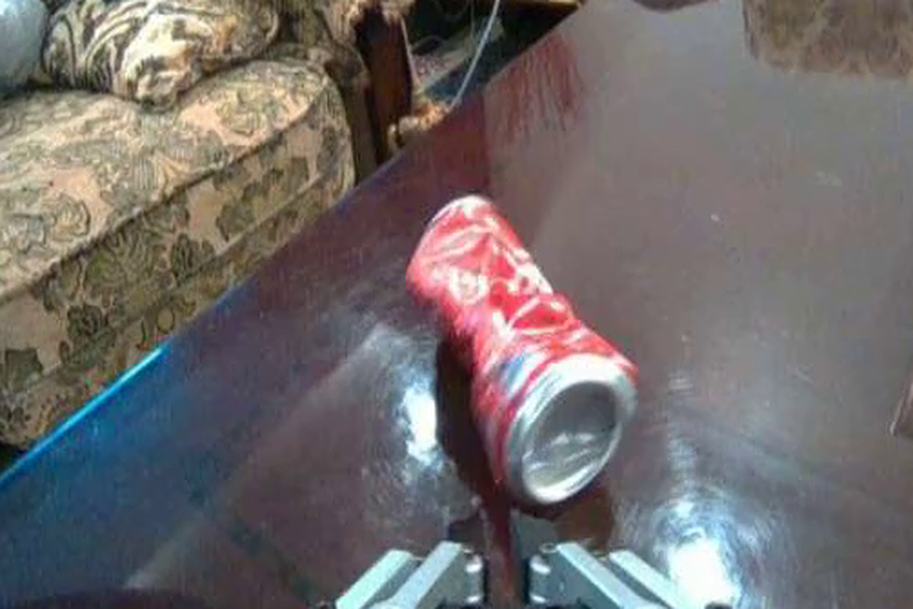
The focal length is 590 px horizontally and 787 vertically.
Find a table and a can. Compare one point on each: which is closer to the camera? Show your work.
Table: pixel (755, 171), depth ≈ 41.7 cm
Can: pixel (517, 355), depth ≈ 23.3 cm
Compare the depths: 23.3 < 41.7
Answer: can
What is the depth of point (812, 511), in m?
0.238
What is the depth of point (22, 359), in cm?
61.9
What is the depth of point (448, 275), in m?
0.286
